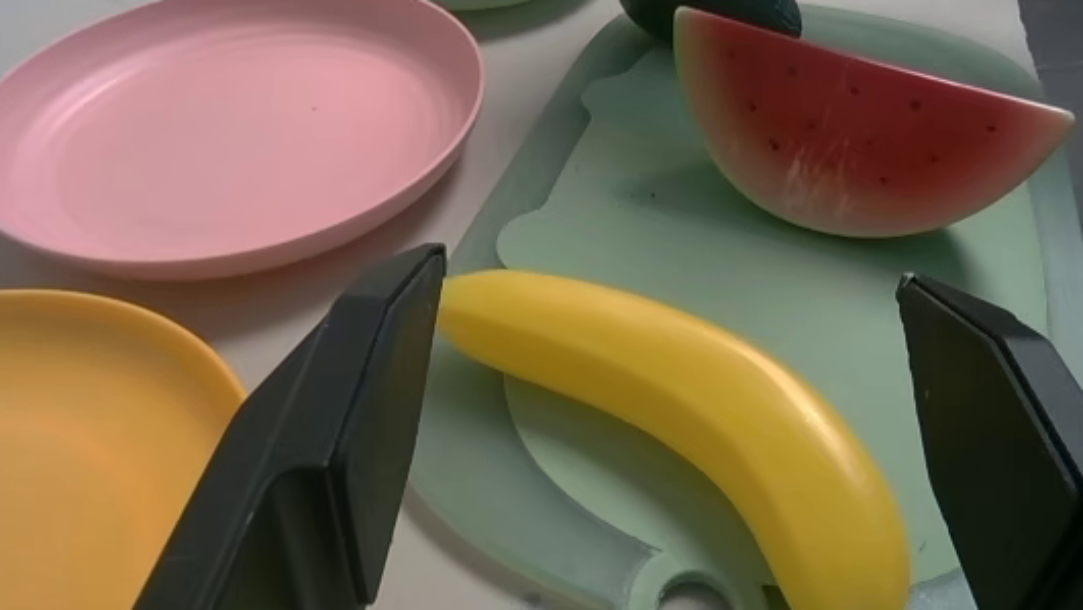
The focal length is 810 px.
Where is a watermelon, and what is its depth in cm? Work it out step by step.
Location: (853, 145)
Edge pixels: (688, 101), (1013, 189)
Size in pixels = √((1013 − 688)² + (189 − 101)²) = 337 px
True size ≈ 10.7 cm
Depth = focal length × true size / size in pixels = 810 × 10.7 / 337 = 25.7 cm
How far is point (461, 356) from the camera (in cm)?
25.2
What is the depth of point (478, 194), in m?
0.31
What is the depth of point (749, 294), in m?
0.27
